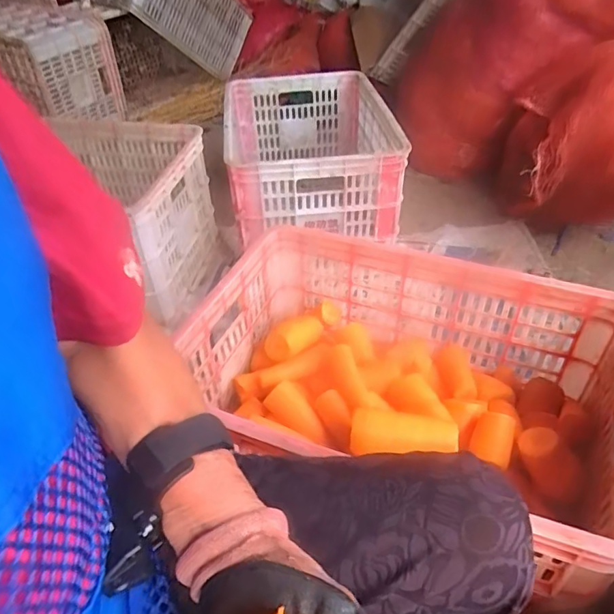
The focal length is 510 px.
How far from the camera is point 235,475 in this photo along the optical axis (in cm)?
30.4

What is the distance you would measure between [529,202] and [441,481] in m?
1.043

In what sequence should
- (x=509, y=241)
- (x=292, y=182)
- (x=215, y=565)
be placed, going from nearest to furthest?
(x=215, y=565)
(x=292, y=182)
(x=509, y=241)

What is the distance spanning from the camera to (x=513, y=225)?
4.085 ft

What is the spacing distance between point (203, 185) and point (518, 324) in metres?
0.730

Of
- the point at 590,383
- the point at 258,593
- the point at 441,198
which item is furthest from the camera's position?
the point at 441,198

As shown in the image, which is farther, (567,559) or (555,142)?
(555,142)

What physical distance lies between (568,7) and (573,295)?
3.043ft

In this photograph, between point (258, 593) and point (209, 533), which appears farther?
point (209, 533)

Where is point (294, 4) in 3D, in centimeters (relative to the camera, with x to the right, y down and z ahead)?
(-5.1, -121.7, 204.3)

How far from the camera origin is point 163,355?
1.102 ft

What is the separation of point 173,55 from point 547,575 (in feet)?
7.183

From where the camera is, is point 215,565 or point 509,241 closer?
point 215,565

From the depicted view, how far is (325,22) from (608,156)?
4.058ft

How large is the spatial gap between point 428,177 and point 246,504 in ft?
4.325

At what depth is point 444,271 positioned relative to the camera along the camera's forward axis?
705 mm

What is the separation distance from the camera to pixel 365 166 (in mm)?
954

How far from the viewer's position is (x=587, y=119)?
40.00 inches

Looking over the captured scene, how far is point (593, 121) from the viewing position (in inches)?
39.71

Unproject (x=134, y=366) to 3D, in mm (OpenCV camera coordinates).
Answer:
(-105, 36, 310)

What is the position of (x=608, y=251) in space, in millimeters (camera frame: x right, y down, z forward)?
(720, -133, 1214)

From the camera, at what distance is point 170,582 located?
0.305 meters

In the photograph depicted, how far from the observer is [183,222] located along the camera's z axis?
1.062 m
